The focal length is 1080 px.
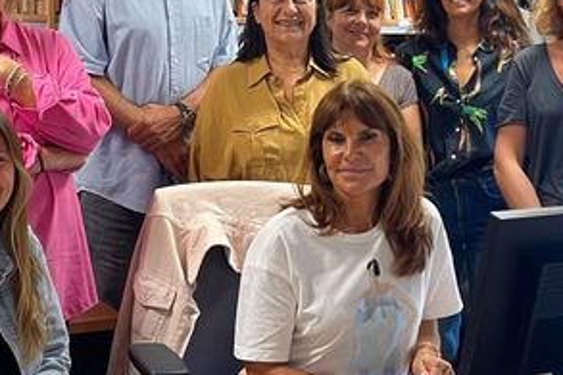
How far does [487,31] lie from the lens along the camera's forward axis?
3293 millimetres

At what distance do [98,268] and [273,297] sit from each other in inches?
47.6

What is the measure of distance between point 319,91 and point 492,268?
4.68ft

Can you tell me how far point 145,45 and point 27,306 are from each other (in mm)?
1453

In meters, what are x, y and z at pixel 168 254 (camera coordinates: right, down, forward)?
(-0.26, 0.15, 2.42)

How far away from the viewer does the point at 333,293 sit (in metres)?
2.13

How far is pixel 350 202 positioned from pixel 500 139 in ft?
3.09

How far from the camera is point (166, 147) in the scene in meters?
3.13

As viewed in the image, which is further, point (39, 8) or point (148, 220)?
point (39, 8)

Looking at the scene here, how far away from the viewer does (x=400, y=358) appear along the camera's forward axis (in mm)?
2216

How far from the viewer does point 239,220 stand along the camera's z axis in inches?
96.4

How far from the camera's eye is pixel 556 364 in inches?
65.2

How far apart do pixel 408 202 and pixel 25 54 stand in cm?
99

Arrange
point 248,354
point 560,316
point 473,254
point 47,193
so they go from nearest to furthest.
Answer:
point 560,316, point 248,354, point 47,193, point 473,254

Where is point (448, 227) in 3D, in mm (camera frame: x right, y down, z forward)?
(482, 117, 3176)

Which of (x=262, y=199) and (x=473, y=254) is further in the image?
(x=473, y=254)

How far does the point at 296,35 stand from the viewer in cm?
292

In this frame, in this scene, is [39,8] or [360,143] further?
[39,8]

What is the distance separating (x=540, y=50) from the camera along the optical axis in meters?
3.02

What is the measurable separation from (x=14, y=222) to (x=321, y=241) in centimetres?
61

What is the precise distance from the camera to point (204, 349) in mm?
2401

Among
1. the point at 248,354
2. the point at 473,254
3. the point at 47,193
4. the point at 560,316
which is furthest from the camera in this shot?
the point at 473,254

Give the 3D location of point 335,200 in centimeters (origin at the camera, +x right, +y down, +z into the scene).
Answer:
(11, 3, 219)
